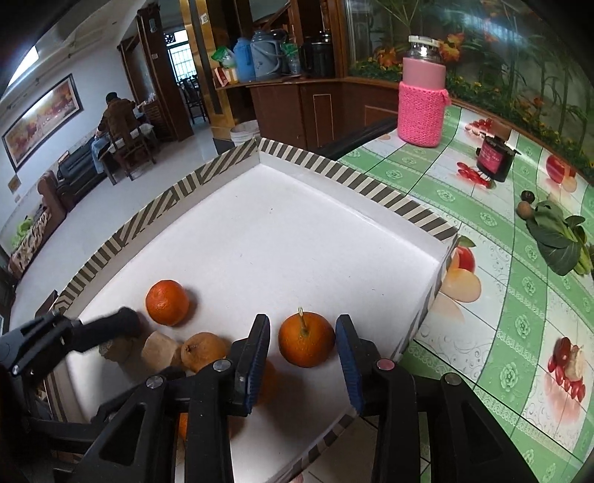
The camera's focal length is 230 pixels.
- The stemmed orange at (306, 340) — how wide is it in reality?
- Around 3.1 centimetres, I'd say.
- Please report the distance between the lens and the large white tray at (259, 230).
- Close to 19.4 centimetres.
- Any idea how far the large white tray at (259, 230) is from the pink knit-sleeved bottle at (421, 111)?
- Around 29.9 centimetres, point to point.
